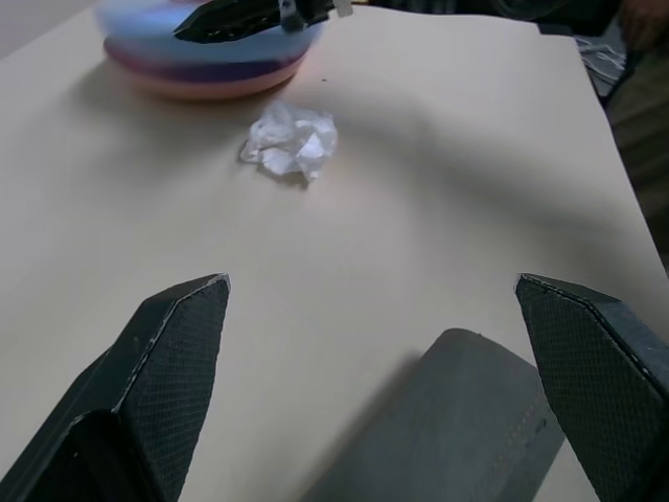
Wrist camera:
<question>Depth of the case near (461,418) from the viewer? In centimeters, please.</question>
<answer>15.5 cm</answer>
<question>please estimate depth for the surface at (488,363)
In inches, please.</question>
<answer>6.7 in</answer>
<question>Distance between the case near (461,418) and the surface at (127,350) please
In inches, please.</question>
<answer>5.1 in</answer>
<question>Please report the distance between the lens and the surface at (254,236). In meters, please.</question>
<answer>0.262 m</answer>
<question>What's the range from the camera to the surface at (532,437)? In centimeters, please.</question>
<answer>14.9 cm</answer>
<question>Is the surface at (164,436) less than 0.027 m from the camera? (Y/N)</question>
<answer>N</answer>
